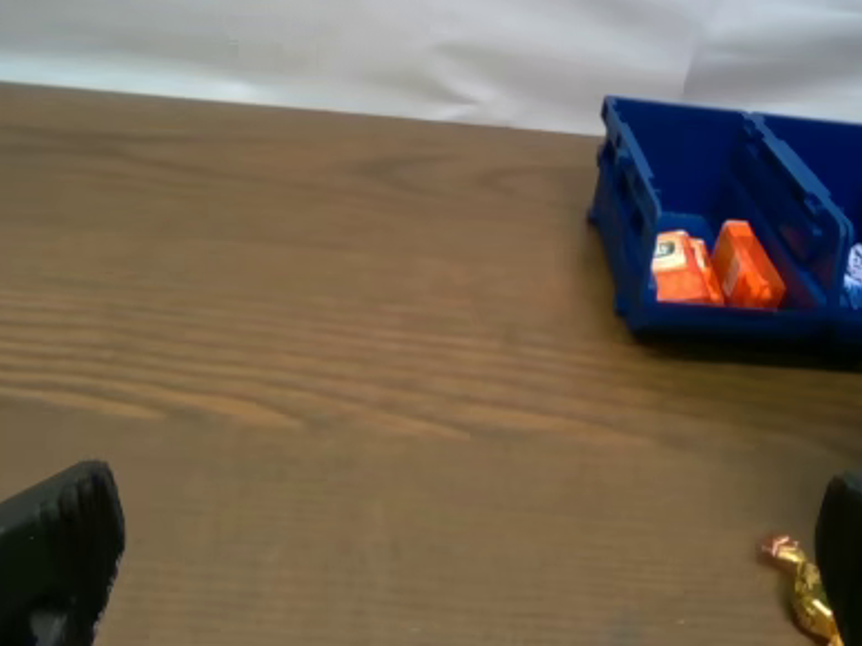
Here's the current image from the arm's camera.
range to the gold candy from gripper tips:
24.4 cm
